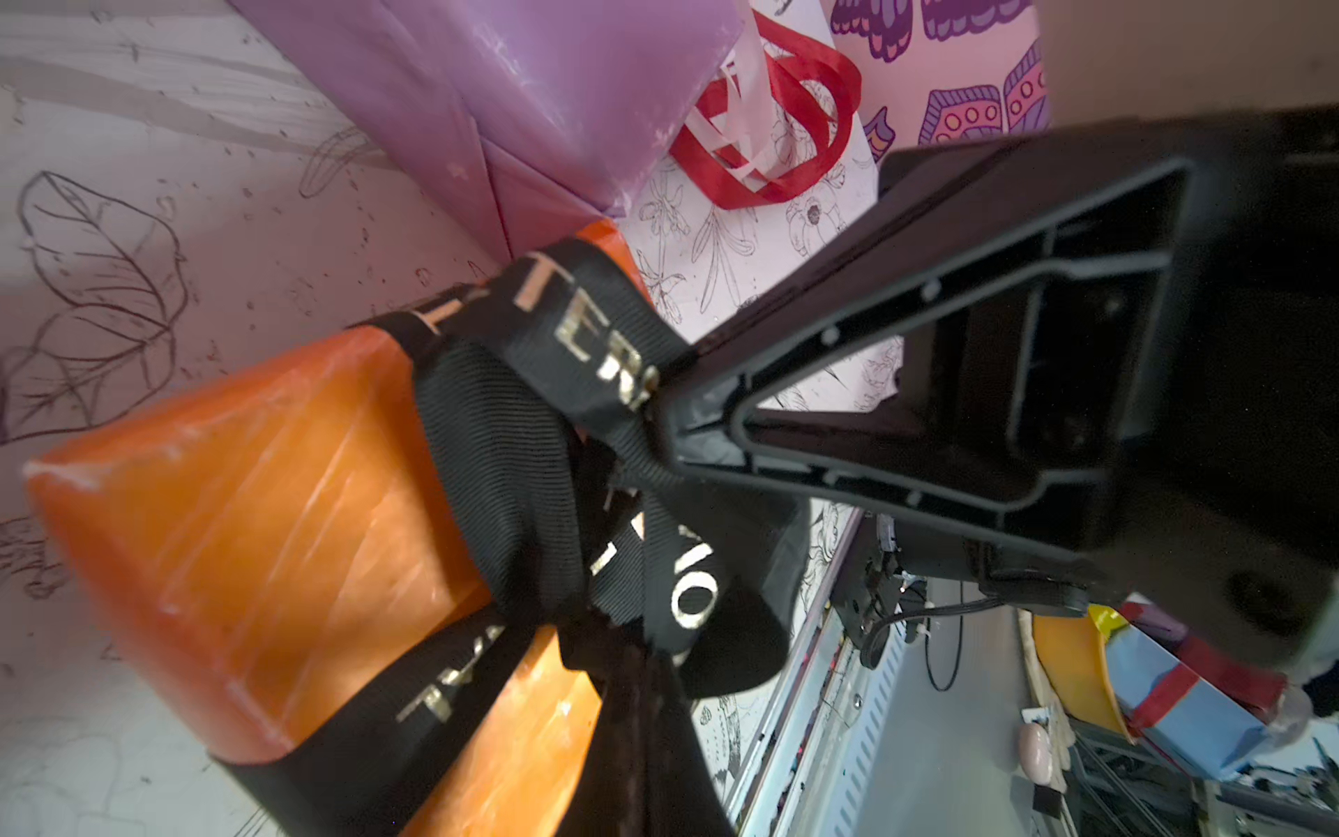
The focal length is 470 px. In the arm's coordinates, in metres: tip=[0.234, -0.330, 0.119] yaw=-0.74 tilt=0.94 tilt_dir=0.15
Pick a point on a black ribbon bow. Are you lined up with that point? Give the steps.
Black ribbon bow: pixel (508, 448)
Going straight down, the gripper lands at: (458, 603)
Offset right in the picture ≈ -0.031 m, ignoring height (the point only appears right of the landing spot because of the viewpoint)
Offset up in the picture ≈ 0.041 m
Picture right, in the arm's axes = (cos(yaw), sin(yaw)) = (cos(-0.74), sin(-0.74)) = (0.738, -0.674)
Picture up, in the arm's axes = (-sin(yaw), cos(yaw)) = (0.674, 0.738)
Move = offset right × picture right + offset up × picture up = -0.031 × (0.738, -0.674) + 0.041 × (0.674, 0.738) = (0.005, 0.051) m
Goal = tip + move = (0.234, -0.330) + (0.005, 0.051) = (0.239, -0.279) m
Distance to move = √(0.005² + 0.051²) = 0.051 m
Lined up (within 0.02 m)? 0.051 ≥ 0.02, so no
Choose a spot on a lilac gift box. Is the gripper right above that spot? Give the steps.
Lilac gift box: pixel (565, 94)
Going straight down, the gripper lands at: (458, 603)
Offset right in the picture ≈ -0.009 m, ignoring height (the point only appears right of the landing spot because of the viewpoint)
Offset up in the picture ≈ 0.143 m
Picture right, in the arm's axes = (cos(yaw), sin(yaw)) = (cos(-0.74), sin(-0.74)) = (0.738, -0.674)
Picture up, in the arm's axes = (-sin(yaw), cos(yaw)) = (0.674, 0.738)
Move = offset right × picture right + offset up × picture up = -0.009 × (0.738, -0.674) + 0.143 × (0.674, 0.738) = (0.090, 0.112) m
Goal = tip + move = (0.234, -0.330) + (0.090, 0.112) = (0.324, -0.218) m
Distance to move = √(0.090² + 0.112²) = 0.144 m
Lined up (within 0.02 m)? 0.144 ≥ 0.02, so no
